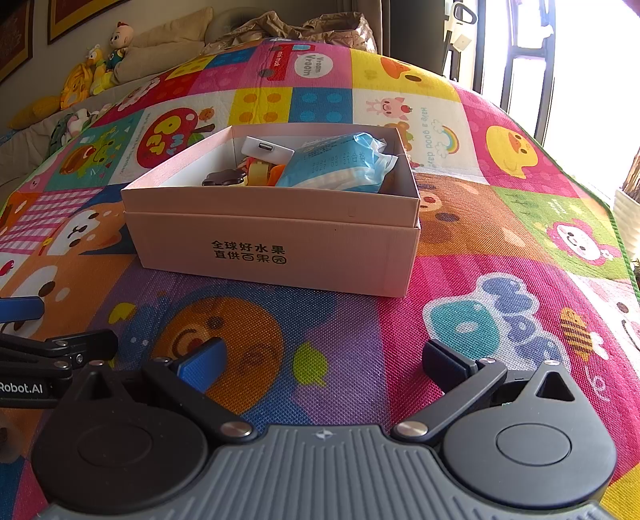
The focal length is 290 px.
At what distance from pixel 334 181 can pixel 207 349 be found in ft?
0.412

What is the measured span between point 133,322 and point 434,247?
229 mm

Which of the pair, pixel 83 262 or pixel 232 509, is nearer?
pixel 232 509

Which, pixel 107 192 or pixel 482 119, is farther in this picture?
pixel 482 119

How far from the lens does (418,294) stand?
0.188 m

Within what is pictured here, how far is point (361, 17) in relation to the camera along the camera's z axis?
0.568 m

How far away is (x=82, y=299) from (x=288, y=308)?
0.171 m

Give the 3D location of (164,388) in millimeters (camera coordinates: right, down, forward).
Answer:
(-44, 32, 71)

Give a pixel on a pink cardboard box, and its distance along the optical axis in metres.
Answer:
(276,244), 0.173 metres

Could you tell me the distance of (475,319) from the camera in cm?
16.8

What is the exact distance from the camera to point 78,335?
0.120 meters

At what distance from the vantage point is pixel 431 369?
0.429ft

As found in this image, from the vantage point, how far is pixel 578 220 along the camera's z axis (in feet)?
1.002

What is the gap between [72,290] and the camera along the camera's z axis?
0.188m

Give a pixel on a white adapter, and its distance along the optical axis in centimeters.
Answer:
(265, 149), 25.2 centimeters

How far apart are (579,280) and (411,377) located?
0.224 meters

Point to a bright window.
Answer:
(560, 60)

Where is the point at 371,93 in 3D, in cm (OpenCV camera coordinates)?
(8.0, -30.1, 43.2)

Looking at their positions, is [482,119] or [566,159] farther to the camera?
[566,159]

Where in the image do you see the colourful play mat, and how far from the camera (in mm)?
[499,223], 270 mm

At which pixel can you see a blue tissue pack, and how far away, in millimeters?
[336, 168], 183 millimeters

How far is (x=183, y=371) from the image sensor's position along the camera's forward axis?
90 millimetres
